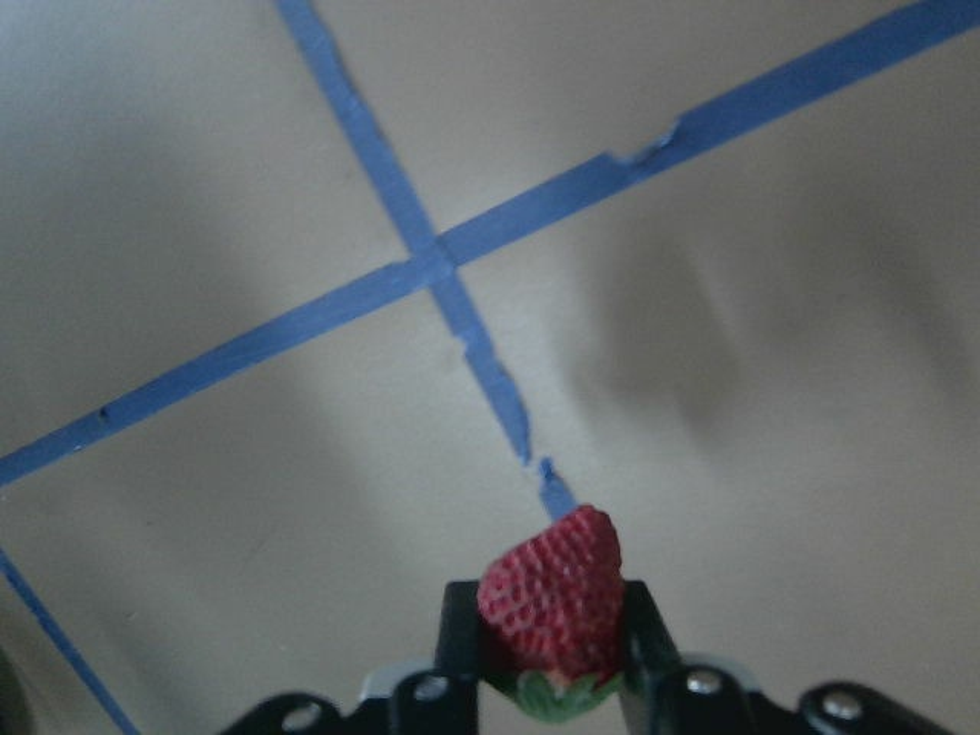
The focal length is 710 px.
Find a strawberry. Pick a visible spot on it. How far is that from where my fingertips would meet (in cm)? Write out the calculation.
Where the fingertips would meet: at (546, 625), depth ≈ 16.0 cm
Strawberry: at (548, 597), depth ≈ 12.8 cm
Forward = object depth − fingertip depth = 12.8 − 16.0 = -3.2 cm
Right of the fingertips ≈ -0.2 cm
Down from the fingertips ≈ -1.7 cm
Distance = √(forward² + right² + down²) = √((-3.2)² + (-0.2)² + (-1.7)²) = 3.6 cm
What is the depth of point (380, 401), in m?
0.209
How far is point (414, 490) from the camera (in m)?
0.218
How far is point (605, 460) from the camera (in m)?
0.196
